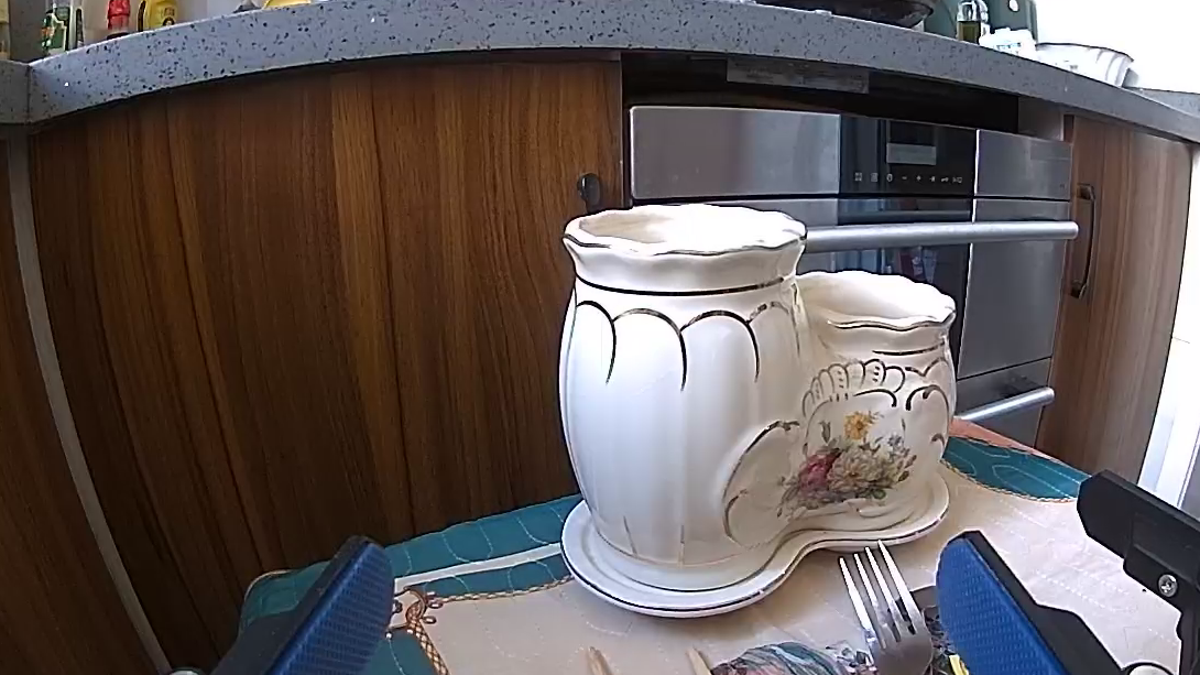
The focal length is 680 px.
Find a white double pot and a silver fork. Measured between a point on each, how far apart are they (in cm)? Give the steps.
White double pot: at (743, 403), depth: about 21.8 cm
Silver fork: at (902, 646), depth: about 23.6 cm
Gap across the image: about 12.0 cm
Depth gap = 23.6 - 21.8 = 1.8 cm
Distance = sqrt(gap across the image^2 + depth gap^2) = sqrt(12.0^2 + 1.8^2) = 12.1 cm
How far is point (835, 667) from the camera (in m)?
0.231
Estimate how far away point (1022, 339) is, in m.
0.769
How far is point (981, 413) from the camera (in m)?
0.718
